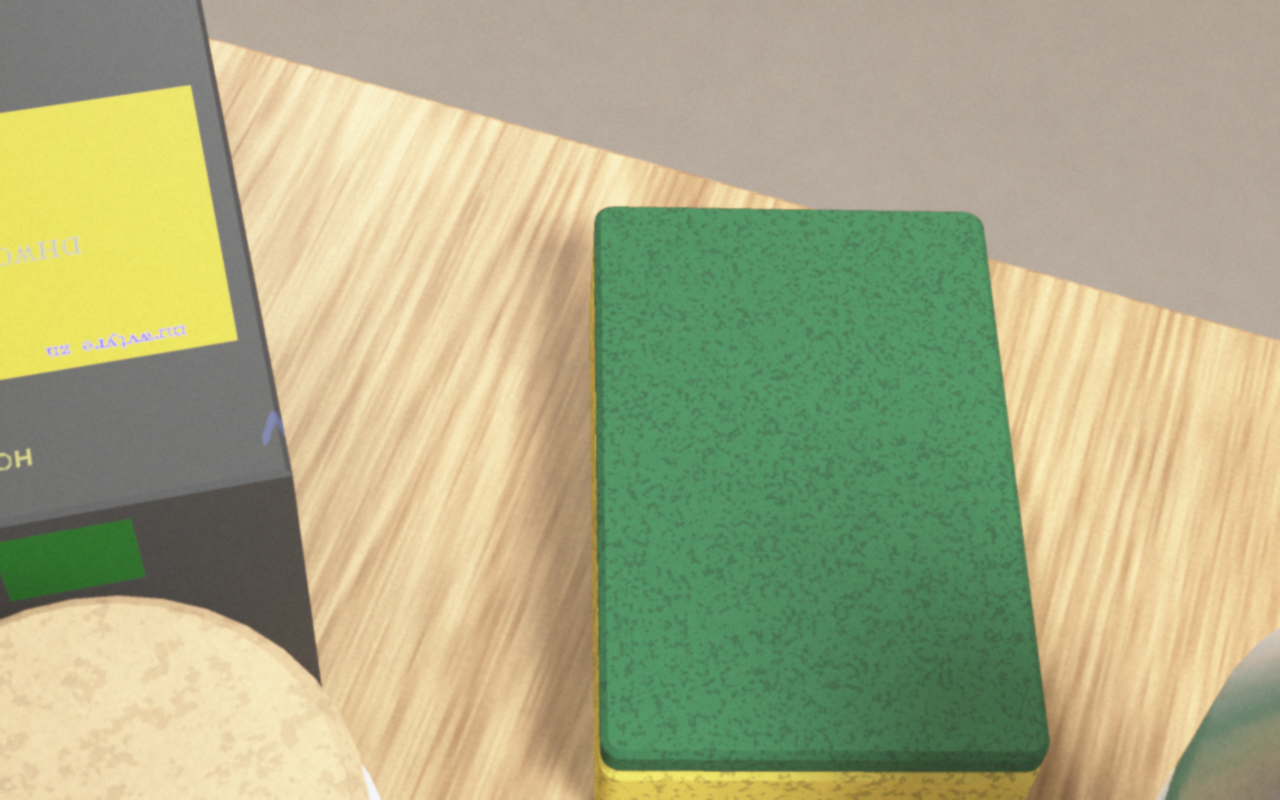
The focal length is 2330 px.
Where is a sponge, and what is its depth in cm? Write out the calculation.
Position in the image: (805, 512)
Opposite edges: (591, 505), (1018, 500)
Span in the image = √((1018 - 591)² + (505 - 500)²) = 427 px
Physical span ≈ 6.4 cm
Distance from the camera = focal length × physical span / span in the image = 2330 × 6.4 / 427 = 34.9 cm
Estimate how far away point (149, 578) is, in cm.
31.2
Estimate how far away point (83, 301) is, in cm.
31.2
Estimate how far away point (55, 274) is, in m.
0.31
